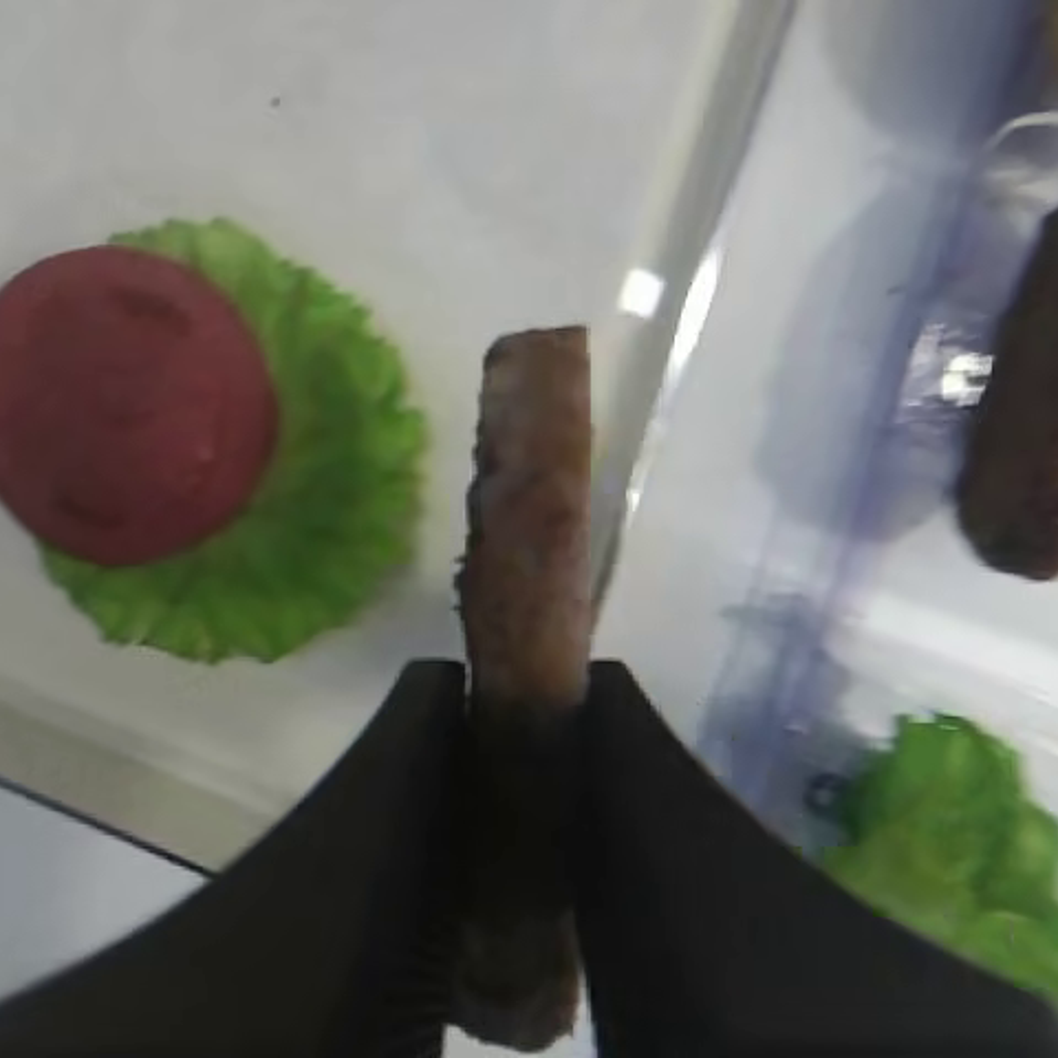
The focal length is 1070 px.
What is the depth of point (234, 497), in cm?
27.8
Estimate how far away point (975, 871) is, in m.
0.20
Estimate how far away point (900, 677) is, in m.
0.28
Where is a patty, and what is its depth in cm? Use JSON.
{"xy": [115, 402], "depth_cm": 27.7}
